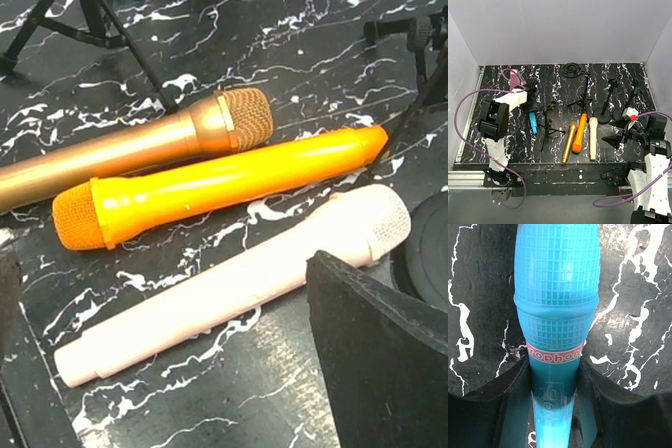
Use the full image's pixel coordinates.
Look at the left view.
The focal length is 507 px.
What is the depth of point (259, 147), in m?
0.379
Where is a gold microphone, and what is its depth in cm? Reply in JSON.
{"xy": [126, 147], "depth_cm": 35.9}
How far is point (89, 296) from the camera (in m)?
0.347
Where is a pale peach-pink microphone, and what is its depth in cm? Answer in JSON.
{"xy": [229, 282], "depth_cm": 30.6}
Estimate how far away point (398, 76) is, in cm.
39.7
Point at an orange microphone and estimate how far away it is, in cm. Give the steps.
Position in the image: (217, 186)
Opposite edges: (54, 224), (372, 159)
Apparent size = √((372 - 54)² + (224 - 159)²) = 325 px
Actual size ≈ 22.0 cm
Distance from the camera = focal length · actual size / apparent size = 507 · 22.0 / 325 = 34.3 cm
